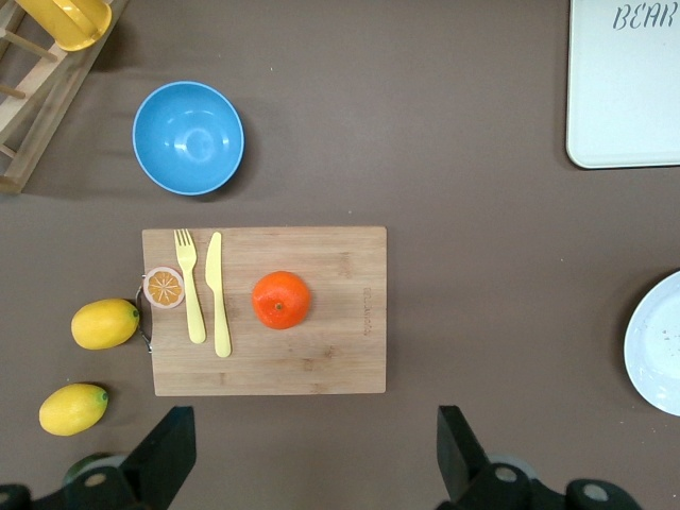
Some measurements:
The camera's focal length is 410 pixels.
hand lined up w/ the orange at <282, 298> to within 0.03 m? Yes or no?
No.
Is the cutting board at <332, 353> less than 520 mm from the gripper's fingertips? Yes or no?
Yes.
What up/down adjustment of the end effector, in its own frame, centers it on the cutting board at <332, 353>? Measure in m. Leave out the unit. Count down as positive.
0.105
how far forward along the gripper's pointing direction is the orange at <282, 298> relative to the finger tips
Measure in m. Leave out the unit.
0.350
